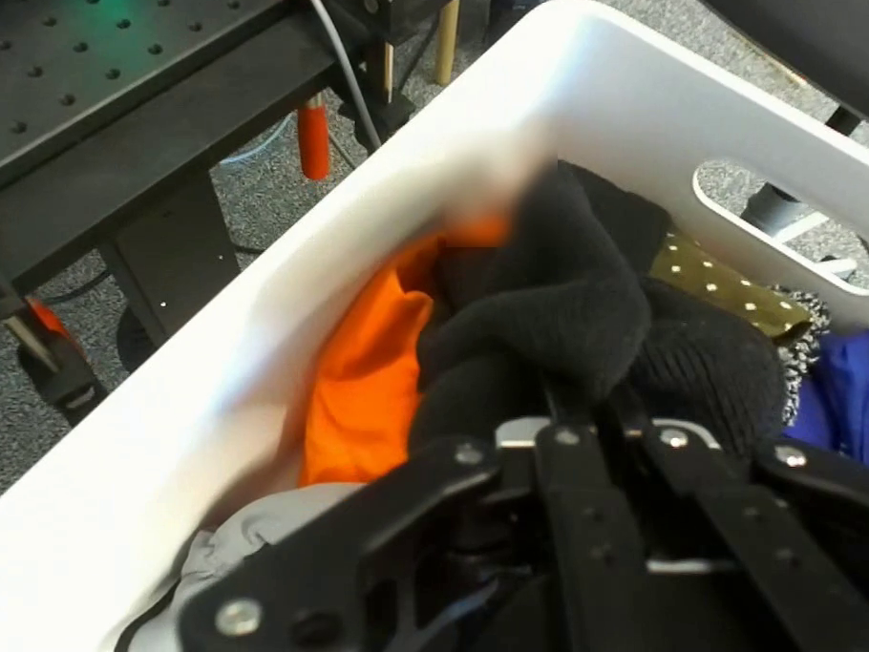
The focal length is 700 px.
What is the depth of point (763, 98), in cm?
29.2
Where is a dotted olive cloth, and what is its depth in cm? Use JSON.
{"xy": [717, 284], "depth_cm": 31.3}
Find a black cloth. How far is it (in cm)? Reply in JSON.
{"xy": [546, 327], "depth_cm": 15.4}
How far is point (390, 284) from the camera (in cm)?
31.0
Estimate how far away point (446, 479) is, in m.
0.113
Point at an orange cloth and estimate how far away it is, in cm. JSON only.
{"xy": [364, 375], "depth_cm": 31.5}
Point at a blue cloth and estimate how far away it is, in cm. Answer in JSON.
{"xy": [858, 395], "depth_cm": 32.4}
